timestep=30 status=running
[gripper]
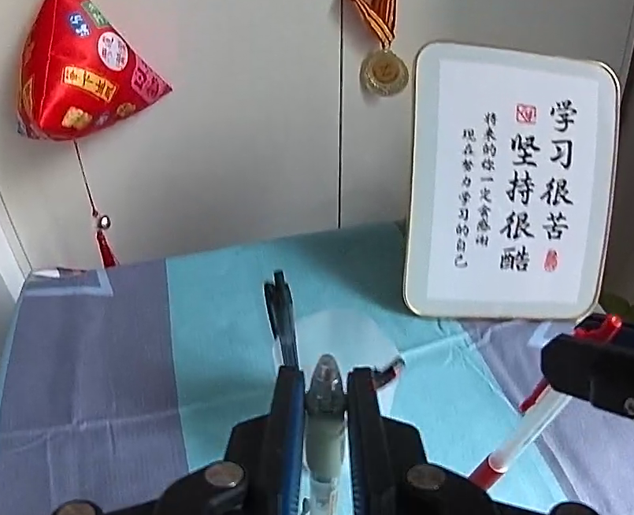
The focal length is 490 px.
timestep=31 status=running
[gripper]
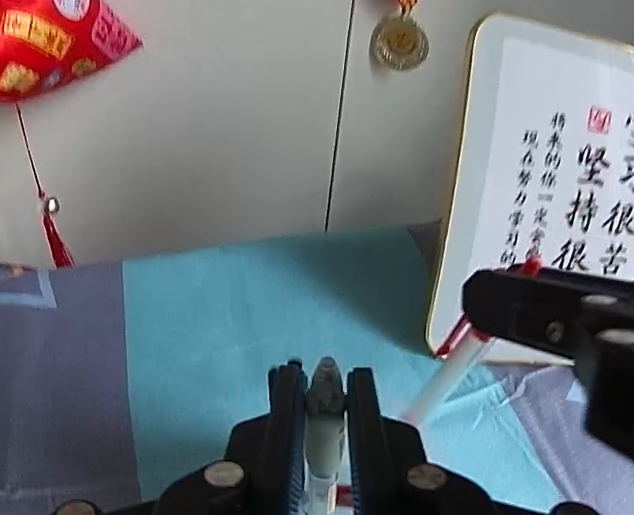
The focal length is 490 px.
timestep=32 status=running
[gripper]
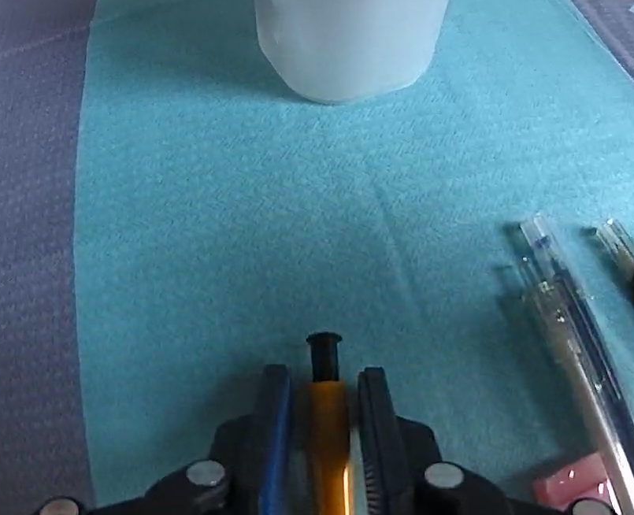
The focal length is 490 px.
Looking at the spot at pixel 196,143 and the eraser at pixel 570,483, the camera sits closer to the eraser at pixel 570,483.
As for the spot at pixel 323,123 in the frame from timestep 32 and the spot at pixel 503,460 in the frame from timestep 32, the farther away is the spot at pixel 323,123 in the frame from timestep 32.
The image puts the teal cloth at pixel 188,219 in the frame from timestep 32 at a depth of fifteen centimetres.
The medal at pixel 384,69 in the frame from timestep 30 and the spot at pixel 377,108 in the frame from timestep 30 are six centimetres apart.
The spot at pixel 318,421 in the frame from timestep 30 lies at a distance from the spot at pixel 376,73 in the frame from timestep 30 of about fifty-nine centimetres.
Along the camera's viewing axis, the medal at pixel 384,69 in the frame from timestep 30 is sixty-two centimetres out.
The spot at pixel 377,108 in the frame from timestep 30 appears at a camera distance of sixty-seven centimetres.
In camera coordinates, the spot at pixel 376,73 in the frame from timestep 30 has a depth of sixty-three centimetres.
